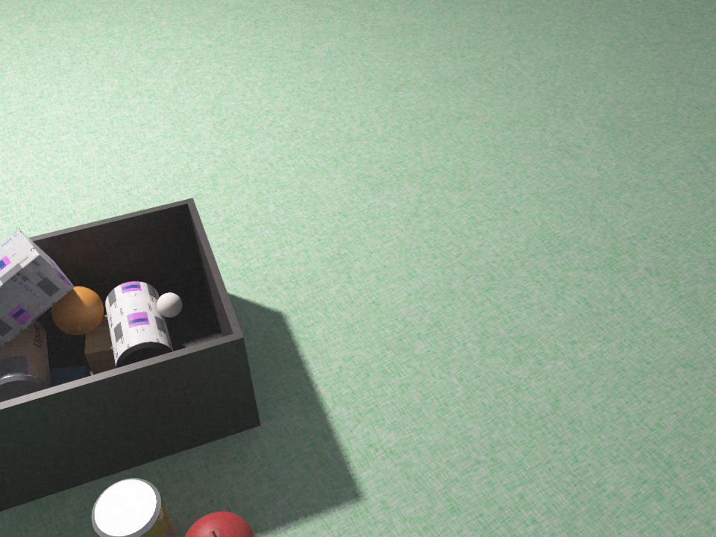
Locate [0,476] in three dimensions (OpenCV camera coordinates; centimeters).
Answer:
(-38.9, 22.6, 78.6)

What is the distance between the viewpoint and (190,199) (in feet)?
3.13

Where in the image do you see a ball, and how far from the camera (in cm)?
(169, 305), 86.7 cm

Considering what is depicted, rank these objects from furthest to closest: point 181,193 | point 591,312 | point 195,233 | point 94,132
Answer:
point 94,132, point 181,193, point 591,312, point 195,233

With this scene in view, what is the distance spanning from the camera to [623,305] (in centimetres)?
103.9

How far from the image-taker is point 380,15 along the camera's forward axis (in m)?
1.71

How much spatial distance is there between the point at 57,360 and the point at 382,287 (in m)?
0.46

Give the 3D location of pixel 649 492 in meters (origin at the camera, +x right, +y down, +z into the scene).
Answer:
(0.335, 0.258, 0.831)

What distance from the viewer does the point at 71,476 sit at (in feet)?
2.72

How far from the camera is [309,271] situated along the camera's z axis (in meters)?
1.10

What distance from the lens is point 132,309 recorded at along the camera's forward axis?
86.1cm

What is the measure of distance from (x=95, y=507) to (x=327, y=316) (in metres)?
0.43

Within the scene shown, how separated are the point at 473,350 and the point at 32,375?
55.3cm

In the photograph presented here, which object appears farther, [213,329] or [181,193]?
[181,193]

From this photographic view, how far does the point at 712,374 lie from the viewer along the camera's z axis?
3.113 feet

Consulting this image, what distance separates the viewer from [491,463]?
860mm

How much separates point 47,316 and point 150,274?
0.15 m

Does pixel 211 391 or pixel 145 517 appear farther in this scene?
pixel 211 391
